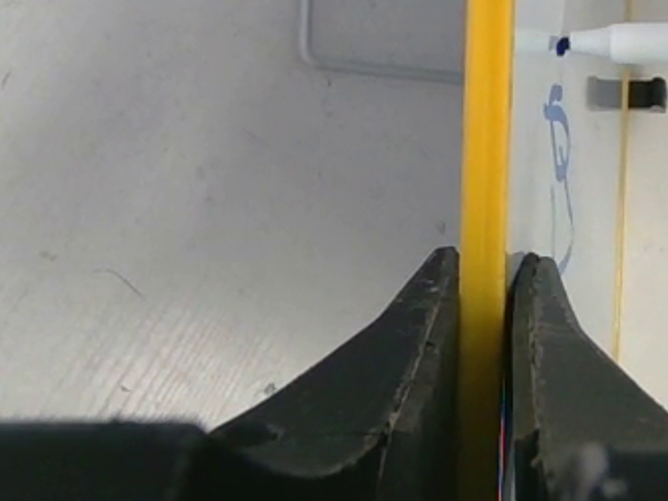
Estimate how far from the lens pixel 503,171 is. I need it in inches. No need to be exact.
5
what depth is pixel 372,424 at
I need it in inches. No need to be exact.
3
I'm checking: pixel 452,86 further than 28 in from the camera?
nope
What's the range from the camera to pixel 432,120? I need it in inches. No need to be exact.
14
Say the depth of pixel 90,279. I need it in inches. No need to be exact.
13
